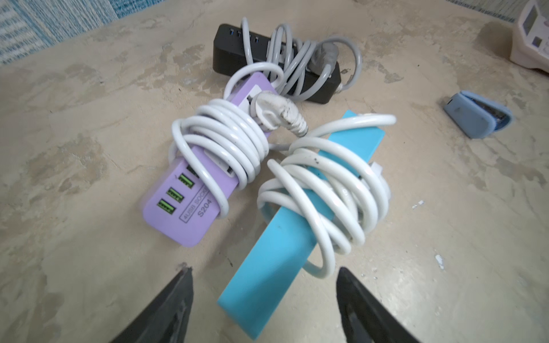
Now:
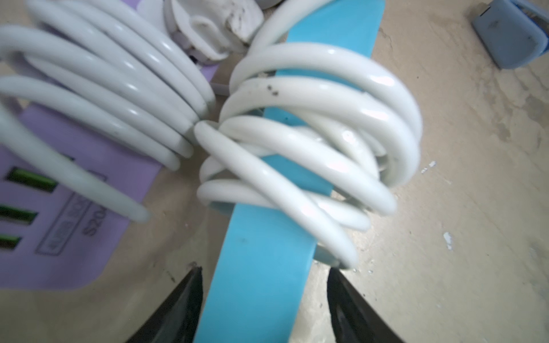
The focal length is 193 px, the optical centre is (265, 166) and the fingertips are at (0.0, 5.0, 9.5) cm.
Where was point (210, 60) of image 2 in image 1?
[269, 129]
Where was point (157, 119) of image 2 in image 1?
[246, 157]
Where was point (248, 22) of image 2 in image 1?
[291, 113]
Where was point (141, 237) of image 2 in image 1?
[213, 233]
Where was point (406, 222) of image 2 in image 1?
[402, 243]
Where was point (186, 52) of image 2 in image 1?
[259, 126]
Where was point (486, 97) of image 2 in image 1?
[461, 157]
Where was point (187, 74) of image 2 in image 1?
[259, 136]
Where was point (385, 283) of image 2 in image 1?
[387, 288]
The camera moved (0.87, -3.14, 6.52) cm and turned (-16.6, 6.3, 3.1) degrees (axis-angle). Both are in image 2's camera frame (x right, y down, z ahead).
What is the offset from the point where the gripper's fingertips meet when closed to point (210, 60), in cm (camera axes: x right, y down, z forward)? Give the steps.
Match in image 1: (269, 129)
Lens distortion: small
With the camera's turn undone = (269, 129) rotated by (16.6, -6.3, -3.1) degrees = (243, 66)
Parallax in x = 243 - 210 = 33 px
Pixels from centre = 243 - 265 = -22 px
Depth = (focal length · move right - pixels from centre · move ahead) / parallax = (193 · 0.87 - (-22) · 6.52) / 33 = (167.91 - (-143.44)) / 33 = 311.35 / 33 = 9.4 cm
Right of the camera ≈ -2.7 cm
Down from the camera ≈ -4.9 cm
From the fingertips = (right, down, depth) - fingertips = (-2.7, -4.9, 9.4) - (0.0, 5.0, 9.5) = (-2.7, -9.9, -0.1) cm
Is that point where the fingertips would close? no
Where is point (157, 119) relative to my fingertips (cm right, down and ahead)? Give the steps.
Match in image 1: (246, 157)
Lens distortion: small
With the camera's turn undone = (246, 157) rotated by (16.6, -6.3, -3.1) degrees = (220, 100)
Parallax in x = 220 - 157 = 63 px
Pixels from centre = 220 - 265 = -45 px
Depth = (focal length · move right - pixels from centre · move ahead) / parallax = (193 · 0.87 - (-45) · 6.52) / 63 = (167.91 - (-293.4)) / 63 = 461.31 / 63 = 7.3 cm
Right of the camera = (x - centre x) · depth / focal length = (157 - 265) · 7.3 / 193 = -4.1 cm
Down from the camera = (y - centre y) · depth / focal length = (119 - 166) · 7.3 / 193 = -1.8 cm
From the fingertips = (right, down, depth) - fingertips = (-4.1, -1.8, 7.3) - (0.0, 5.0, 9.5) = (-4.1, -6.8, -2.2) cm
Is that point where the fingertips would close? no
